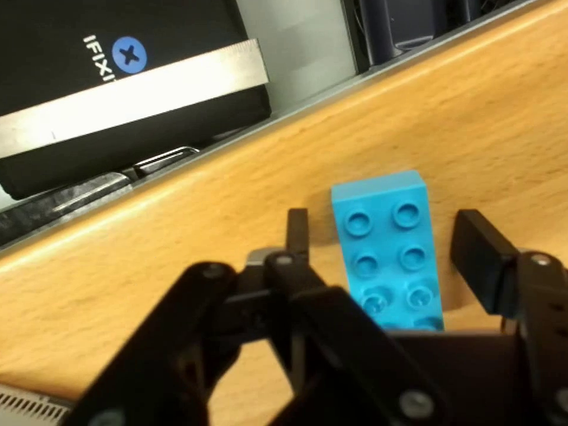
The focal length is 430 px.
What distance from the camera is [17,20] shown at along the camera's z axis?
0.914 feet

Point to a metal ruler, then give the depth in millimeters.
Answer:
(128, 100), 290 millimeters

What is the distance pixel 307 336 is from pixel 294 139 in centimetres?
9.2

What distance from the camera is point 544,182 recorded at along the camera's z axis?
16.8cm

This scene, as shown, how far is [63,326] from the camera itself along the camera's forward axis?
0.210m

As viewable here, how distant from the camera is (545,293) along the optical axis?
0.097m

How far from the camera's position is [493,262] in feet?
0.433

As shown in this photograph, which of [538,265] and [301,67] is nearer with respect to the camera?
[538,265]

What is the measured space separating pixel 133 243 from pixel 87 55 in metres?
0.157

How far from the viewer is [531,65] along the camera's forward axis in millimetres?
151

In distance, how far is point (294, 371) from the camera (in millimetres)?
107

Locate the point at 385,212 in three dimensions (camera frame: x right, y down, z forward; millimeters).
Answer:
(37, 0, 156)

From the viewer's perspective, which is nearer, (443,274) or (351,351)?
(351,351)

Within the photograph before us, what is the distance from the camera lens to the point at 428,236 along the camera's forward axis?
0.519 ft

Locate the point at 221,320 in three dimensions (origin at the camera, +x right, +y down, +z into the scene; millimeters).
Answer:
(-16, 28, 112)

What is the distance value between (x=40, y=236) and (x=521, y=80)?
8.41 inches

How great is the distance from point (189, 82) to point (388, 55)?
127 millimetres

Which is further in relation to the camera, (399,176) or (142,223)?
(142,223)
